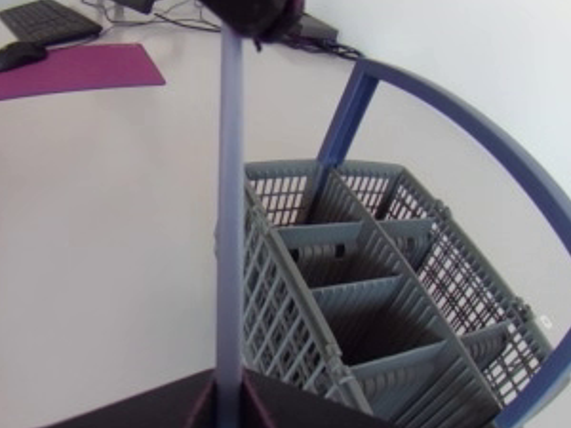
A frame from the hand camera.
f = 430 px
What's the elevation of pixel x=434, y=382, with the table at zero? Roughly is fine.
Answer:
Its height is 9cm.
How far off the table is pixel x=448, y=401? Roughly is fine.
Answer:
It's 10cm up.
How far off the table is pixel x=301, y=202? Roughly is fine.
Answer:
It's 9cm up.
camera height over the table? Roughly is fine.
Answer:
It's 27cm up.
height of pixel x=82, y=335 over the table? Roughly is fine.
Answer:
Its height is 0cm.
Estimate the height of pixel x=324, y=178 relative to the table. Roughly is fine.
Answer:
It's 11cm up.
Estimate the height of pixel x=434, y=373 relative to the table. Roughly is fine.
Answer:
Its height is 10cm.
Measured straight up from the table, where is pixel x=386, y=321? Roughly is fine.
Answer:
It's 8cm up.
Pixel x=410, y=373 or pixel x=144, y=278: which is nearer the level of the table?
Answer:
Pixel x=144, y=278 is lower.
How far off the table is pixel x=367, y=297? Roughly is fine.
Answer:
Its height is 10cm.
